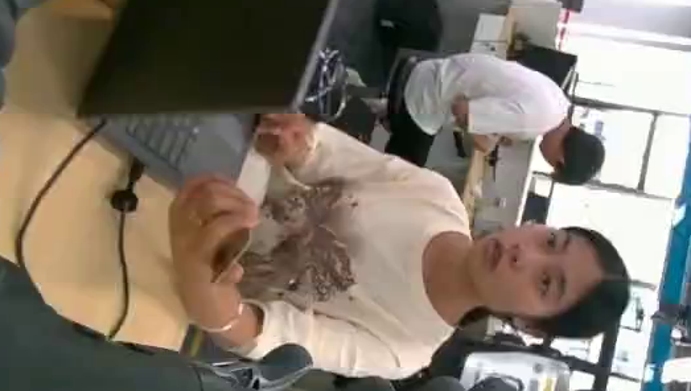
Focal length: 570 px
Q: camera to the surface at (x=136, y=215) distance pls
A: 58.2 cm
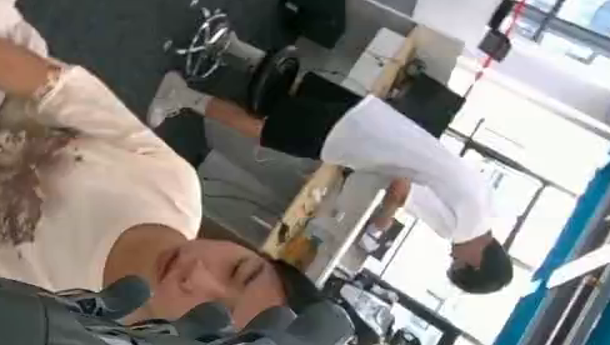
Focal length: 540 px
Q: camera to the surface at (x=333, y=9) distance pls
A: 304.7 cm
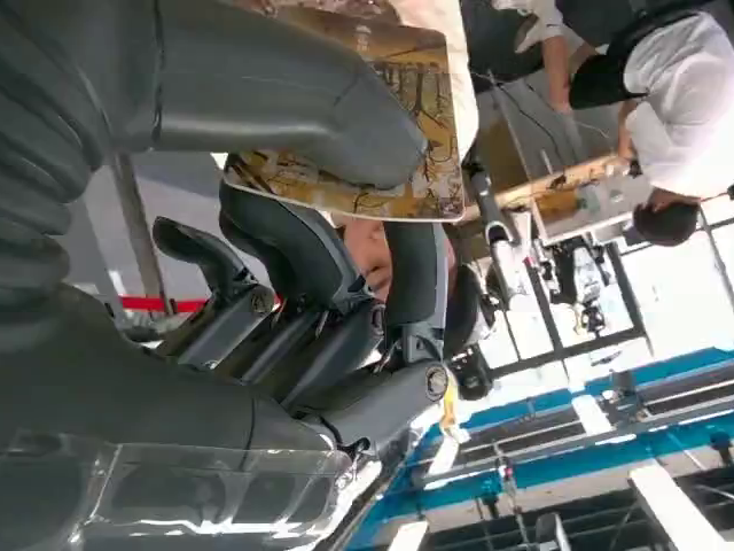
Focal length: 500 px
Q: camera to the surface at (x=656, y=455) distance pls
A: 375.3 cm
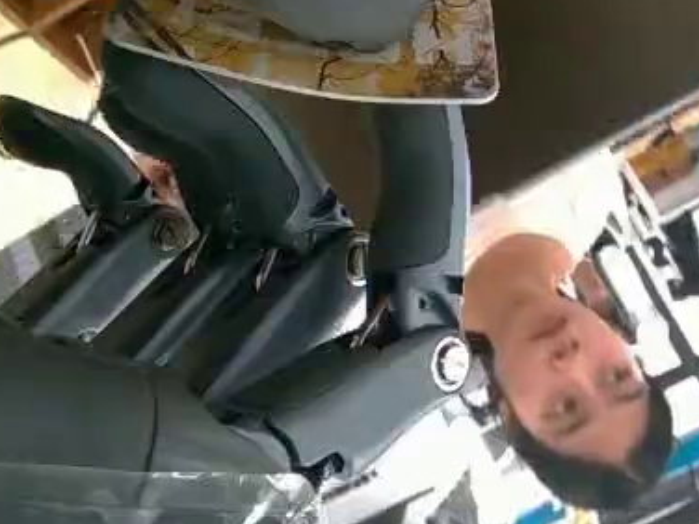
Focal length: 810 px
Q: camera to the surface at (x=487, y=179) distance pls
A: 31.2 cm
